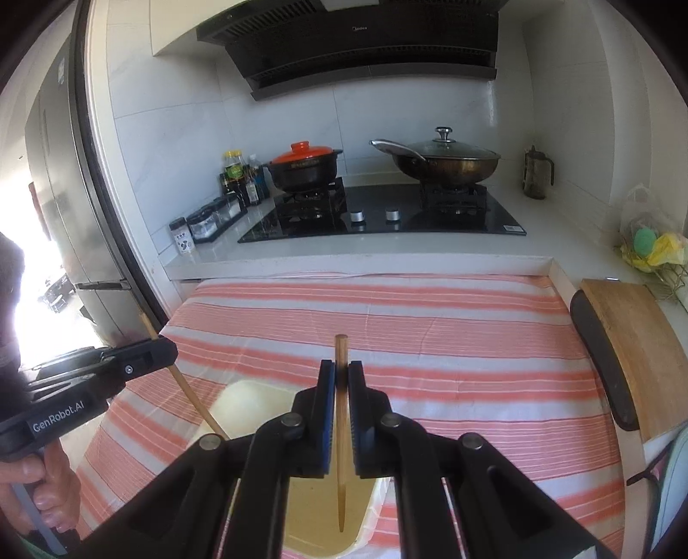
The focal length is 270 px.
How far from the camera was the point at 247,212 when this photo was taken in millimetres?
931

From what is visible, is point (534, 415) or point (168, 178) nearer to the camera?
point (534, 415)

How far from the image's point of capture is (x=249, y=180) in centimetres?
94.4

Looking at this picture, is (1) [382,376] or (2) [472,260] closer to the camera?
(1) [382,376]

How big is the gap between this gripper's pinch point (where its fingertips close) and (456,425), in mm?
233

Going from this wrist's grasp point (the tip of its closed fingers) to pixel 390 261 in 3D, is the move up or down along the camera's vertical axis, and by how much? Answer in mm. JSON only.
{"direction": "up", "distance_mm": 108}

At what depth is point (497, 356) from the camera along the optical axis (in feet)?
1.11

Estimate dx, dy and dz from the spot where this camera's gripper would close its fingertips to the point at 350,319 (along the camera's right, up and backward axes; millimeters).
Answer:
(18, -3, -332)

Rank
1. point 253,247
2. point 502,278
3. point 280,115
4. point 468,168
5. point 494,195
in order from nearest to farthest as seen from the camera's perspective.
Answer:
point 502,278, point 468,168, point 253,247, point 494,195, point 280,115

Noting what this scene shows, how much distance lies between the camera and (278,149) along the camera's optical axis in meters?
0.95

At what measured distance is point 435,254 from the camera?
49.4 centimetres

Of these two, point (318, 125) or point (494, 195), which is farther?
point (318, 125)

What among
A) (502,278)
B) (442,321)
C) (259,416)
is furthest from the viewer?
(502,278)

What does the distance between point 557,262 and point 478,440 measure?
1.788 ft

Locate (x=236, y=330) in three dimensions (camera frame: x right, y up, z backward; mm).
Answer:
(-198, -65, -480)

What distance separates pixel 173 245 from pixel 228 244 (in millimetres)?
217

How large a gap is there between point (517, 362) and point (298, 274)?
46.8 cm

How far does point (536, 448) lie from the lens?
213mm

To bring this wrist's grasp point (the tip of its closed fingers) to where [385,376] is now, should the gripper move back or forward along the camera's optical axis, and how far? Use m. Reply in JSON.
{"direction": "forward", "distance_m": 0.226}

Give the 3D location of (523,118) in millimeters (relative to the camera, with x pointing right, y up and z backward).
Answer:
(701, 679, -641)

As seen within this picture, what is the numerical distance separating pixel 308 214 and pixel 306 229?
0.326 feet

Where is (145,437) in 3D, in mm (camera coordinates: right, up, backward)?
(-317, -229, -297)

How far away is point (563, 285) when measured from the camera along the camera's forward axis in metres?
0.38

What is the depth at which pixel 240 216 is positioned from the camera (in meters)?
0.90

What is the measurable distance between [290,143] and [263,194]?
0.797 ft

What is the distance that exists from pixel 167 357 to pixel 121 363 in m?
0.04

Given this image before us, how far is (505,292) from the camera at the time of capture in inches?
17.43
